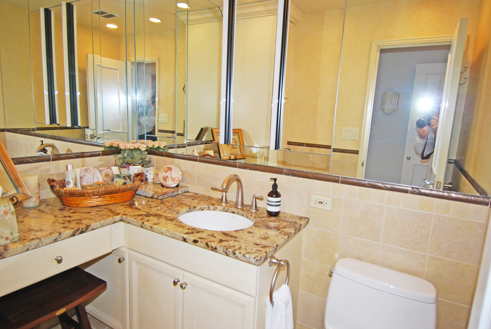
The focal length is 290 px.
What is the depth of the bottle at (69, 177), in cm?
167.6
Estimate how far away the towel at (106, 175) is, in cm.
181.0
